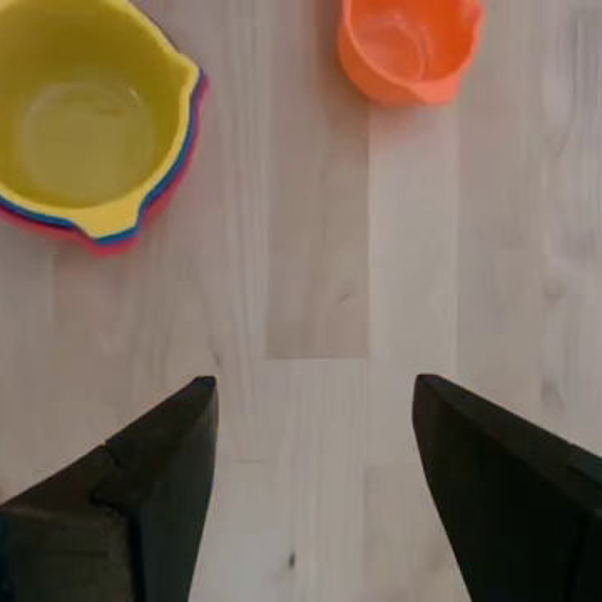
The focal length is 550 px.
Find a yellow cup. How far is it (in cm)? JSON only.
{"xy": [71, 97], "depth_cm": 22.2}
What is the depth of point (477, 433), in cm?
7.9
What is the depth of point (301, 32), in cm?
25.3
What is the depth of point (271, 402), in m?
0.25
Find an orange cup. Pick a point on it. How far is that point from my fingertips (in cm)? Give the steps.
Where the fingertips would meet: at (314, 397), depth ≈ 10.9 cm
Orange cup: at (405, 39), depth ≈ 25.4 cm
Forward = object depth - fingertip depth = 25.4 - 10.9 = 14.5 cm
Right of the fingertips ≈ 5.7 cm
Down from the fingertips ≈ -14.3 cm
Distance = √(forward² + right² + down²) = √(14.5² + 5.7² + (-14.3)²) = 21.1 cm
